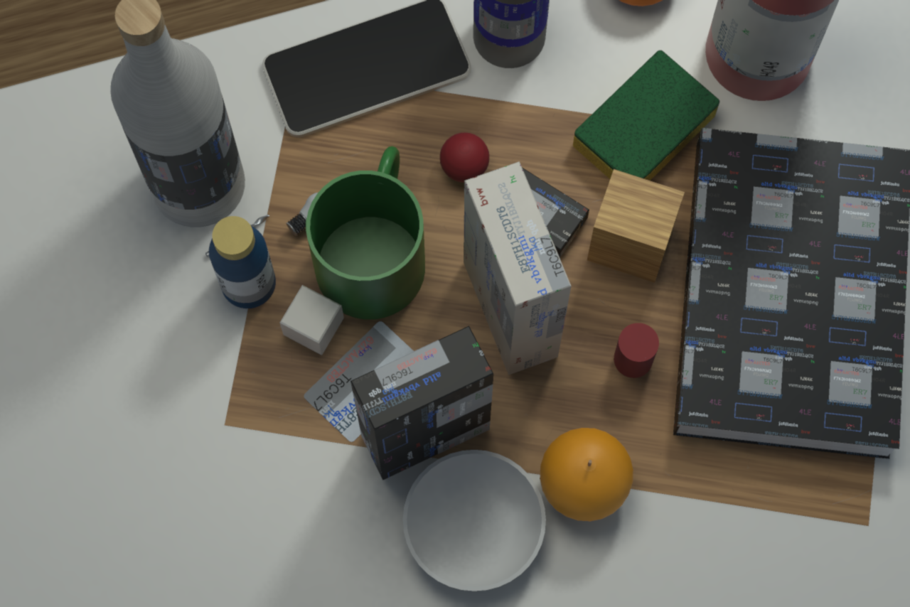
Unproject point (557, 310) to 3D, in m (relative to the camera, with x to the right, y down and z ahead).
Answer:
(0.073, 0.005, 1.346)

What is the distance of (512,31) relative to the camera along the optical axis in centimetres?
148.1

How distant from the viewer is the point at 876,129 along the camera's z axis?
1.53 m

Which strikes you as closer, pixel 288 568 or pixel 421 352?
pixel 421 352

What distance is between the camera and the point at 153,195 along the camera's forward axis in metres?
1.48

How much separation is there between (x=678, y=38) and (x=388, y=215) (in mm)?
287

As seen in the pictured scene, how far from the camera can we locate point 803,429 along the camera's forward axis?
1.42m

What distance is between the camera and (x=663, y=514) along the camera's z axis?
4.703 ft

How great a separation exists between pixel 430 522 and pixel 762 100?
441mm

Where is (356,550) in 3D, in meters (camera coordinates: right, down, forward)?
(-0.074, 0.187, 1.425)

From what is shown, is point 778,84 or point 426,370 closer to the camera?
point 426,370

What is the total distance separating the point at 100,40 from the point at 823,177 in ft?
4.42

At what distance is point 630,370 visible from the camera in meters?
1.45

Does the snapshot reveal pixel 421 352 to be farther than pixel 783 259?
No

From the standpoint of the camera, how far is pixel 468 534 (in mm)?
1425

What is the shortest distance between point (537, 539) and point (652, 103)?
364 mm

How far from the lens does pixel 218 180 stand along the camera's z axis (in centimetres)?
143.7

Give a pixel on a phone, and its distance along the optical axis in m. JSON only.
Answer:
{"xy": [366, 67], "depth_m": 1.538}
